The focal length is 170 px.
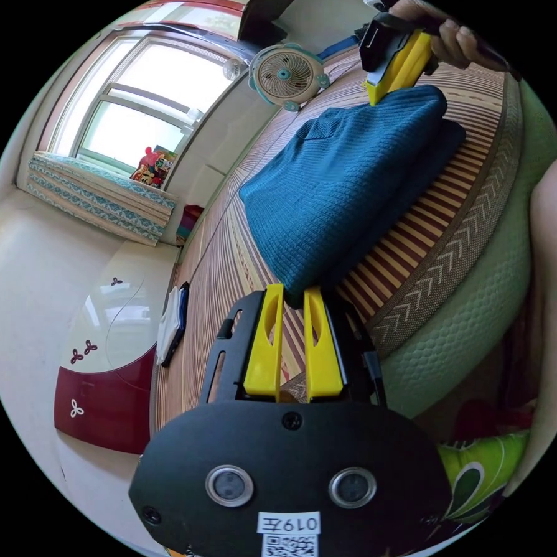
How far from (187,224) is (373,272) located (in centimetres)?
242.5

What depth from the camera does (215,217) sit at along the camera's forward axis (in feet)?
3.579

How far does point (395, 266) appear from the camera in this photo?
0.160 m

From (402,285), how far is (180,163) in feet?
7.923

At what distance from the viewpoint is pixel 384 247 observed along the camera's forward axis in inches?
6.95

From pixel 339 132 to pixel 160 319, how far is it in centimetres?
170.9

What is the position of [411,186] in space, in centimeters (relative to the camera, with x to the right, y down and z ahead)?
(14.2, -10.2, 13.9)

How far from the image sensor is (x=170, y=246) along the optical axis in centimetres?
216.7

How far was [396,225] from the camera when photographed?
16.8 centimetres

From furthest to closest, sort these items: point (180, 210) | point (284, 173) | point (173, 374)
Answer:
point (180, 210)
point (173, 374)
point (284, 173)

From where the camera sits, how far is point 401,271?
0.504ft

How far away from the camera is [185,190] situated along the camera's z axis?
1856 mm

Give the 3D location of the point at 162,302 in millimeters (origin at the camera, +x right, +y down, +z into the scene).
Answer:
(-1127, 217, 1475)

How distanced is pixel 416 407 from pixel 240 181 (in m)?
1.069

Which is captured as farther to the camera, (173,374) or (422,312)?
(173,374)

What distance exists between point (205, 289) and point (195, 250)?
855mm

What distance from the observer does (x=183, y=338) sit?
2.608ft

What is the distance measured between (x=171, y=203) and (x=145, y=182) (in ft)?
1.791

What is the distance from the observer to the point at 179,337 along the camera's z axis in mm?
825

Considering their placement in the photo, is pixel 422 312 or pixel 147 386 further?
pixel 147 386

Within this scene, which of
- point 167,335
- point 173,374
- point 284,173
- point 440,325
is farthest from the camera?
point 167,335

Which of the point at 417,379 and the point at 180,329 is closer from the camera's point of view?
the point at 417,379

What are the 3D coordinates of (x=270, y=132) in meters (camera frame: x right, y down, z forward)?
(-0.071, -1.015, 0.974)
